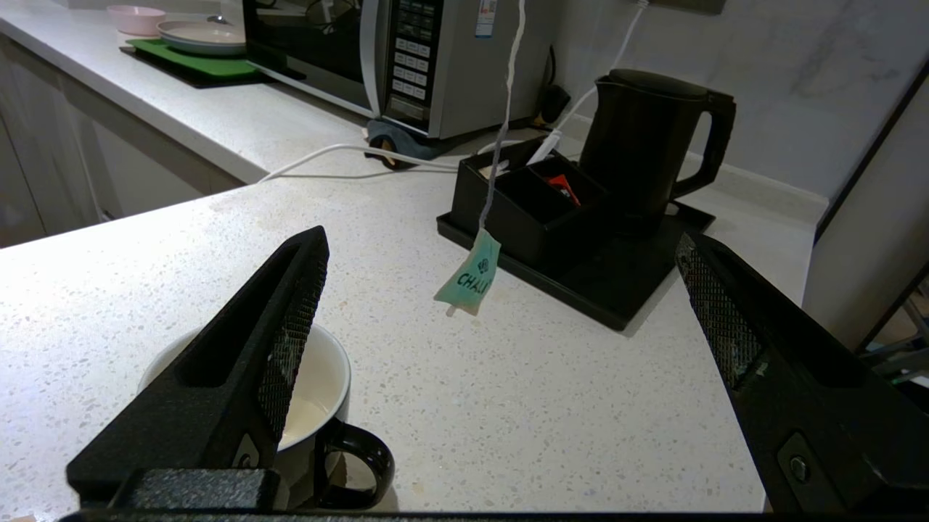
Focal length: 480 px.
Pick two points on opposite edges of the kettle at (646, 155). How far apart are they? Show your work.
Physical size: about 18.0 cm
Edge pixels: (585, 142), (718, 170)
Apparent size = sqrt((718 - 585)^2 + (170 - 142)^2) = 136 px
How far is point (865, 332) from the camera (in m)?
0.794
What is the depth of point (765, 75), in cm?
75.4
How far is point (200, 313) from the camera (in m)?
0.383
